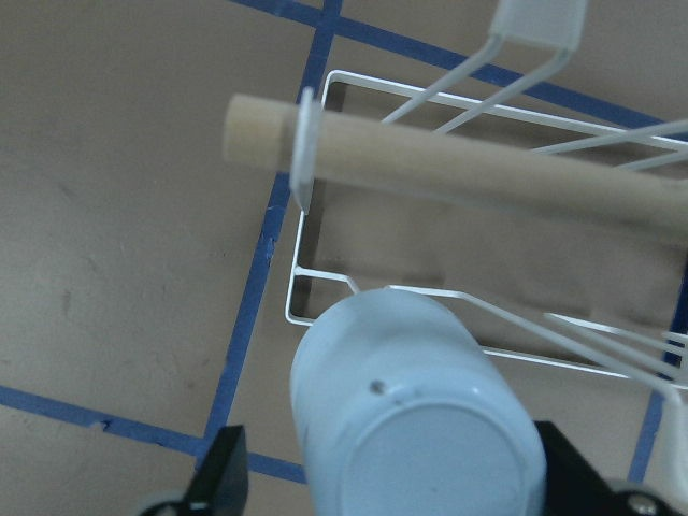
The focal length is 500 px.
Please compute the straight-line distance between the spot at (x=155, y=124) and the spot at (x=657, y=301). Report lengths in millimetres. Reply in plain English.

Looks like 291 mm.

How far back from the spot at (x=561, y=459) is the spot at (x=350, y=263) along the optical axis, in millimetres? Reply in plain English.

Just about 146 mm.

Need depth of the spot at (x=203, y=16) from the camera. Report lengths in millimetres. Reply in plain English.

The spot at (x=203, y=16) sits about 261 mm away.

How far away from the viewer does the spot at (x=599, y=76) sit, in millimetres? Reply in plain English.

The depth is 274 mm.

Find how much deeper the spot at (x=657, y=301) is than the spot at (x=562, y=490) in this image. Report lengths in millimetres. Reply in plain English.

My estimate is 158 mm.

